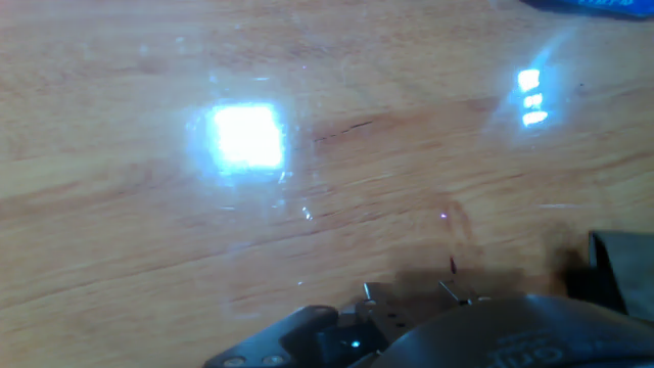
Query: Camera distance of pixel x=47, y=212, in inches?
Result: The depth is 13.6 inches.
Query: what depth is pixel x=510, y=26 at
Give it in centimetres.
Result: 37.3 centimetres.
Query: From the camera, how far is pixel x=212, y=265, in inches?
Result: 13.9 inches from the camera.
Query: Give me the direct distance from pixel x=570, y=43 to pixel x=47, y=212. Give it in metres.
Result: It's about 0.428 metres.
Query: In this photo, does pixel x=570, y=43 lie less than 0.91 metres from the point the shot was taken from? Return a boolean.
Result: true
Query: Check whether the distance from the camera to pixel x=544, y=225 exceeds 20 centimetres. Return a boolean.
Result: true
